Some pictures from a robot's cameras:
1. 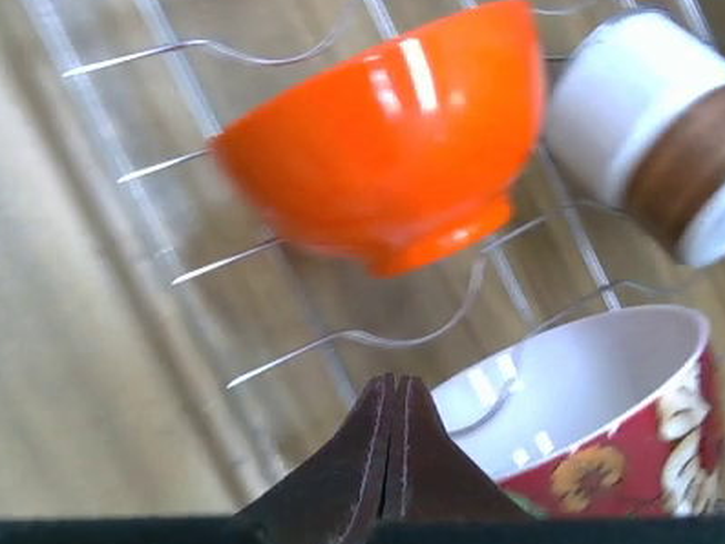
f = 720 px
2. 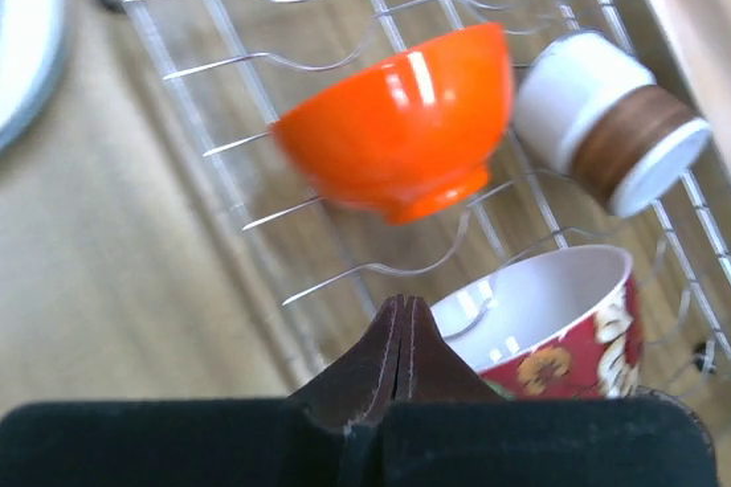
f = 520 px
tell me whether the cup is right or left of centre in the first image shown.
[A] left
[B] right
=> [B] right
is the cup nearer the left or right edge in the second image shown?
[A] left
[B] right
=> [B] right
